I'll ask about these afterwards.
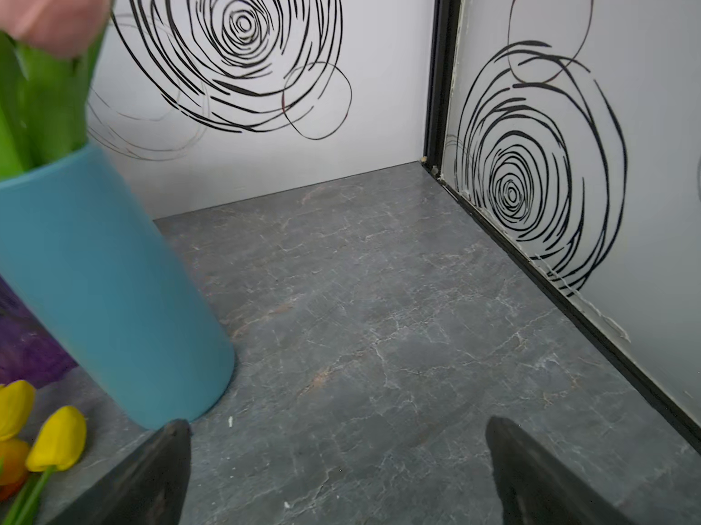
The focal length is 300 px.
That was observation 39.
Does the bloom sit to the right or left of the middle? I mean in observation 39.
left

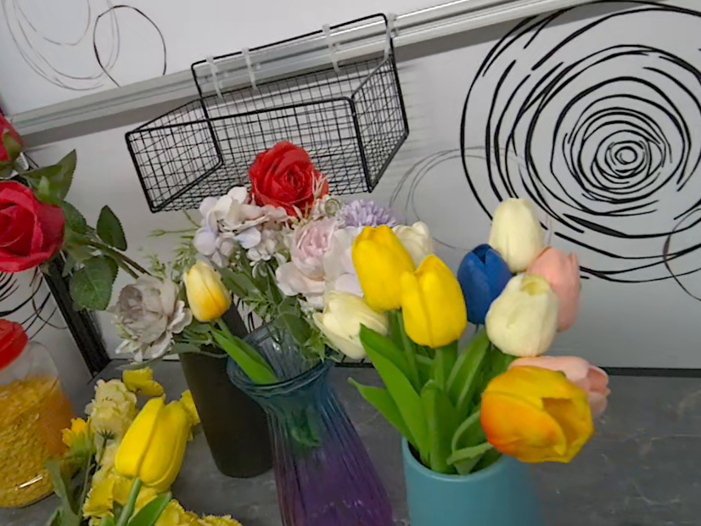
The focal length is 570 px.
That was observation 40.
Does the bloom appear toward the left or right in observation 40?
right

